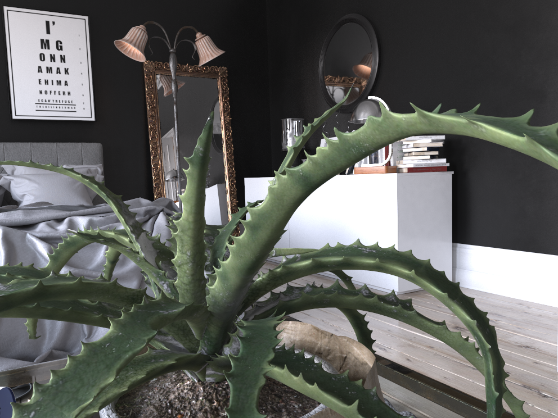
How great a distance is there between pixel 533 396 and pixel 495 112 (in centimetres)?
218

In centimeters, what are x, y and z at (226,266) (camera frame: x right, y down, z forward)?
(-3, 3, 27)

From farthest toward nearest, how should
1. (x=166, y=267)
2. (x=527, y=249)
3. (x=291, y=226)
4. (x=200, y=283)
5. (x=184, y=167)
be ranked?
(x=184, y=167), (x=291, y=226), (x=527, y=249), (x=166, y=267), (x=200, y=283)

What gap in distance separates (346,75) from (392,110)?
731 mm

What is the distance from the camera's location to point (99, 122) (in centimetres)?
526

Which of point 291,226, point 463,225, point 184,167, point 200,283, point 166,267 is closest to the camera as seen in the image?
point 200,283

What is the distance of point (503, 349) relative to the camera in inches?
96.9

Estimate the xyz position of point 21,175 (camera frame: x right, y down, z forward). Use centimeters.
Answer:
(-230, -30, 445)

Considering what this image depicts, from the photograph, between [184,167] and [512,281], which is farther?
[184,167]

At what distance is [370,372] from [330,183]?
3.83 meters

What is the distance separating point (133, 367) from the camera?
0.29 m

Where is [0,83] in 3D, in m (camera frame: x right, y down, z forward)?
(-2.66, -1.20, 4.79)

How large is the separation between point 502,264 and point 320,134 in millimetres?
2473

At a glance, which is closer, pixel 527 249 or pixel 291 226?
pixel 527 249

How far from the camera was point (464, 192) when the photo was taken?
12.4 ft

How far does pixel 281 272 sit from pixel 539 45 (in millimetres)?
3527

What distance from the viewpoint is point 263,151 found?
625cm

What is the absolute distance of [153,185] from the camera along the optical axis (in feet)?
17.7

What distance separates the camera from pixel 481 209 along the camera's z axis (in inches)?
144

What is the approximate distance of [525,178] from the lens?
3348mm

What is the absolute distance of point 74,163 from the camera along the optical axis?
16.4 ft

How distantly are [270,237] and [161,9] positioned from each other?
19.3 feet

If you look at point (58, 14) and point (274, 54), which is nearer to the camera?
point (58, 14)
